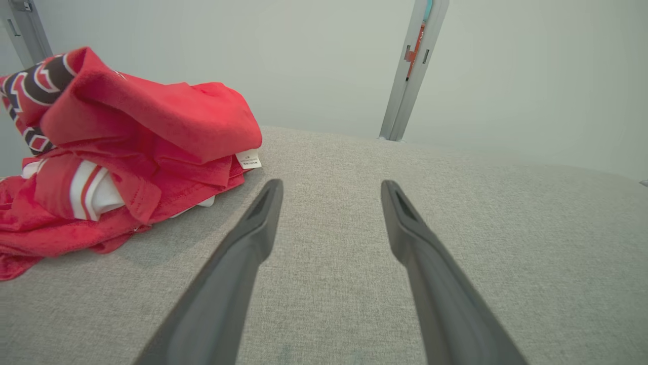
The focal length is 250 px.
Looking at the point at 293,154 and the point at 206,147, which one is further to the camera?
the point at 293,154

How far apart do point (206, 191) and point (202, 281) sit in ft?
0.647

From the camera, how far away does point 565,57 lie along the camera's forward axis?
62.8cm

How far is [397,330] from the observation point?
0.608 ft

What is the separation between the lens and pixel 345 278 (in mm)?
213

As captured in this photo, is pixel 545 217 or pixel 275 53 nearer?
pixel 545 217

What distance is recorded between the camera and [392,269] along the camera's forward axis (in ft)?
0.734

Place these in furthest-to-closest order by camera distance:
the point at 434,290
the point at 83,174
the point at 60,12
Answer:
1. the point at 60,12
2. the point at 83,174
3. the point at 434,290

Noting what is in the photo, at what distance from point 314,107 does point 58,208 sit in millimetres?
613

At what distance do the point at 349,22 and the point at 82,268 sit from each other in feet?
2.178

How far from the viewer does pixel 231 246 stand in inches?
2.84

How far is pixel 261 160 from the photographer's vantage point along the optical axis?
13.42 inches

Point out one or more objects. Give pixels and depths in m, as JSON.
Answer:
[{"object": "garment", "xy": [127, 147], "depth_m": 0.193}]

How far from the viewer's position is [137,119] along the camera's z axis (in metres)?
0.158

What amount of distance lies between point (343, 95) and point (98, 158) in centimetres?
61.2

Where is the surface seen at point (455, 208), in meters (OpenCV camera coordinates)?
(0.163, 0.042, 0.303)

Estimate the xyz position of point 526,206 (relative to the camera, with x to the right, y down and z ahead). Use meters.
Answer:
(0.276, 0.043, 0.327)

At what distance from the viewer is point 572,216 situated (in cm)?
32.6
